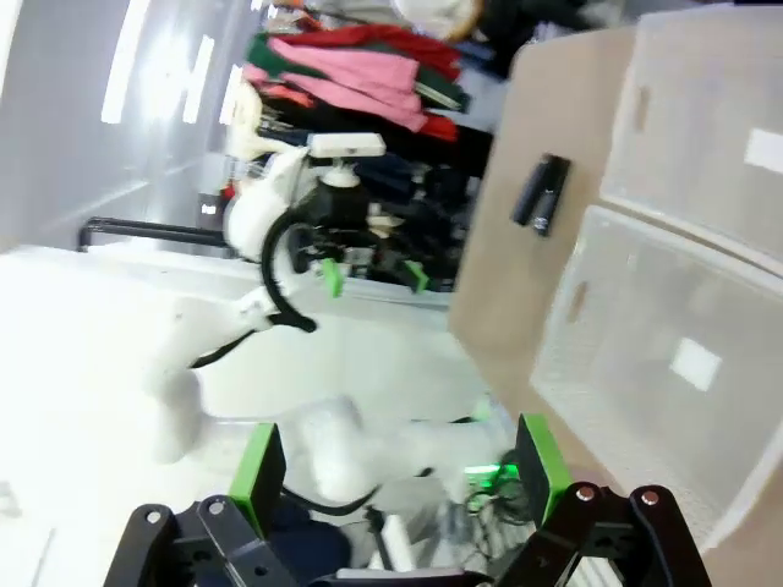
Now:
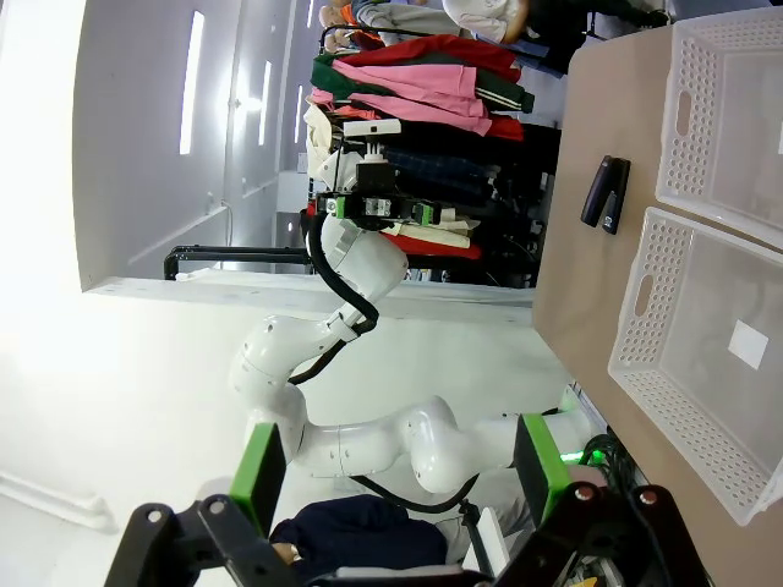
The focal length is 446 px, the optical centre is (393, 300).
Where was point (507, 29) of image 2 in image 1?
[454, 29]
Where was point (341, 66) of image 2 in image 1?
[280, 45]
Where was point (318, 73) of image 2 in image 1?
[255, 50]
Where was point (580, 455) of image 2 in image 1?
[497, 468]
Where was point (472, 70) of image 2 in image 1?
[413, 63]
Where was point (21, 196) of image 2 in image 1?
out of view
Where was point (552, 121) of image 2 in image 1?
[487, 126]
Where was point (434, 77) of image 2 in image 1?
[373, 66]
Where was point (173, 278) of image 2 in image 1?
[84, 250]
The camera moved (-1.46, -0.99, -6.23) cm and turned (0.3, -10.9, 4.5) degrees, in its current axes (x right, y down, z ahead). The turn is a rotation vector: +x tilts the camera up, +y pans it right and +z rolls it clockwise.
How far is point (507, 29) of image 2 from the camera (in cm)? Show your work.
Same point in image 1: (454, 29)
Lens distortion: too large to triangulate
Depth ≈ 170.7 cm
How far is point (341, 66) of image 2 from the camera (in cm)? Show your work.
Same point in image 1: (280, 45)
Lens distortion: too large to triangulate
Depth ≈ 164.2 cm
